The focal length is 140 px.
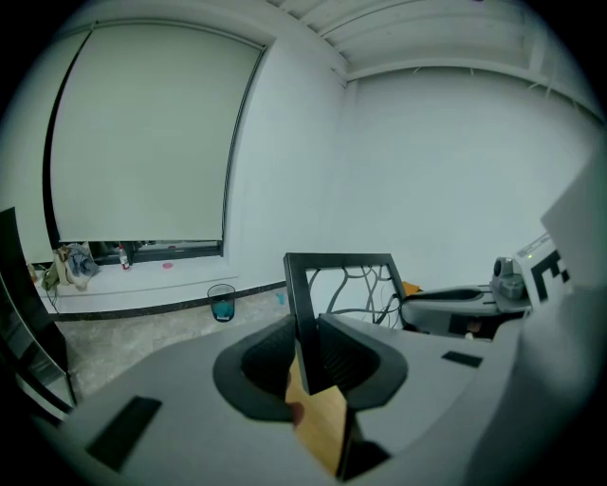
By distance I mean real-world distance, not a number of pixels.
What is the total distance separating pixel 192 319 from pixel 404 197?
207.0 cm

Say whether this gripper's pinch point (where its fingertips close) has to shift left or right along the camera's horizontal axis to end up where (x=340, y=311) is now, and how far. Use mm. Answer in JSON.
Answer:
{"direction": "right", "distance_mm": 25}

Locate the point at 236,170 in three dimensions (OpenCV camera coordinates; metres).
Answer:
(-0.502, -0.555, 0.959)

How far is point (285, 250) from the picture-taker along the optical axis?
4.975ft

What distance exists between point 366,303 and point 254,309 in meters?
1.391

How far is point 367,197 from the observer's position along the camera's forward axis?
1.259 meters

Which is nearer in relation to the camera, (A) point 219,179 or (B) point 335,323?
(B) point 335,323

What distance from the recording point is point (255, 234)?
1.247 meters

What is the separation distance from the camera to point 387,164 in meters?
1.089

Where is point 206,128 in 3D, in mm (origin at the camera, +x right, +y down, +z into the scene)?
(-751, -895, 805)

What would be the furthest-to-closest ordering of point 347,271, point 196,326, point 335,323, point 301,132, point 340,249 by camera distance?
point 340,249
point 301,132
point 196,326
point 347,271
point 335,323

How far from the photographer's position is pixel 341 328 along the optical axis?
0.080m

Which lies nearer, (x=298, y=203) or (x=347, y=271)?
(x=347, y=271)

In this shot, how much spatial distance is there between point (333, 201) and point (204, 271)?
1461 millimetres

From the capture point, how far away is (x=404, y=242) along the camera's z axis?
1.045 m

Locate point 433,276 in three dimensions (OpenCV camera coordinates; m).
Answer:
(1.025, 0.260, 0.874)

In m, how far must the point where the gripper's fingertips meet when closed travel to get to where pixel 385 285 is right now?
0.088

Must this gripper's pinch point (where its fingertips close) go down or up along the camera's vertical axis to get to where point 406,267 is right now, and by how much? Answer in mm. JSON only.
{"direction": "down", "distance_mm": 145}

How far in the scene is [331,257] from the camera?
130 millimetres

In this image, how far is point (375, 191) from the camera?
1.202m

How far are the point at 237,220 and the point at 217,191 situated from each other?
0.996 feet

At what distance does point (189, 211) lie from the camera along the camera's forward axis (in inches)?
37.42

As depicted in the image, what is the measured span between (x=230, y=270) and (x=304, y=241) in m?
0.846

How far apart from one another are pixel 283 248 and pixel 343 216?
72.2 cm

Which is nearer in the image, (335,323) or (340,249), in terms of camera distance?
(335,323)

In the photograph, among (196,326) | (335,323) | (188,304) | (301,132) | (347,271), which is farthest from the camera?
(301,132)

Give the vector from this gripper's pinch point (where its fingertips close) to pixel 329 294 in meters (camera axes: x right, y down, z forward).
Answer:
(0.015, -0.009, 0.009)
